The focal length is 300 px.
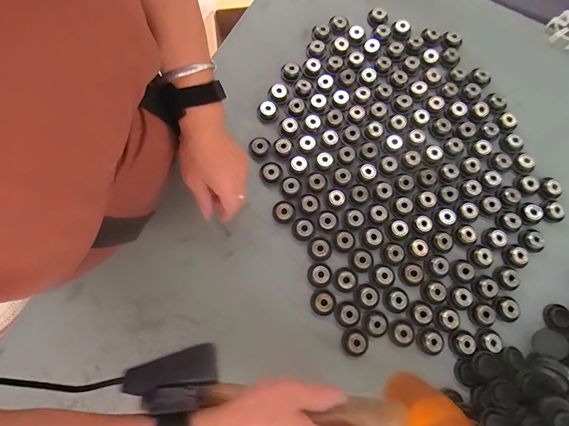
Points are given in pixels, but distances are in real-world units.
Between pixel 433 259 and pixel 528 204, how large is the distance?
6.33 inches

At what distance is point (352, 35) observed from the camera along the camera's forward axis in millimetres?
487

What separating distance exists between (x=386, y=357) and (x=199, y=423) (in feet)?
0.80

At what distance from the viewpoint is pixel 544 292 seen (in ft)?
1.32

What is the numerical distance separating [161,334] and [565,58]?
754 mm

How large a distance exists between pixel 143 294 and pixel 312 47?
432 millimetres

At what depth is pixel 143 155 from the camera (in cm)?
30.4

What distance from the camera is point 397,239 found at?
405 millimetres

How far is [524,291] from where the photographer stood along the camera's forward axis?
1.299 ft

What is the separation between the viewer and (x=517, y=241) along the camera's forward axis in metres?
0.42

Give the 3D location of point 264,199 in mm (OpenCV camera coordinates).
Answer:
(-27, -18, 420)

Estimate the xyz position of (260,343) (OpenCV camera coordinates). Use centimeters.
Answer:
(-3.0, 16.0, 37.0)

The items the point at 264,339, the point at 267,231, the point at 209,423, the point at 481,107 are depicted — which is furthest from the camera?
the point at 481,107

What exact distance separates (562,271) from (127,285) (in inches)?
22.72

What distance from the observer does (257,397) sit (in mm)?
243

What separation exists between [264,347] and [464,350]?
24.8 centimetres

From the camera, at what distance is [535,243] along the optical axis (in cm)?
40.7

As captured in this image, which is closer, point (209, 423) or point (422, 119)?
point (209, 423)

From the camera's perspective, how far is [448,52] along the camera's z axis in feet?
1.56

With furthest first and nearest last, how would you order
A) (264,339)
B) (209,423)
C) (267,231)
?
1. (267,231)
2. (264,339)
3. (209,423)

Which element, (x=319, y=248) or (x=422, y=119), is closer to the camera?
(x=319, y=248)

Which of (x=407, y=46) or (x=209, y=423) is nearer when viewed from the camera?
(x=209, y=423)

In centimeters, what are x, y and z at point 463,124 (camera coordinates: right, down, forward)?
(26.6, -13.1, 44.7)
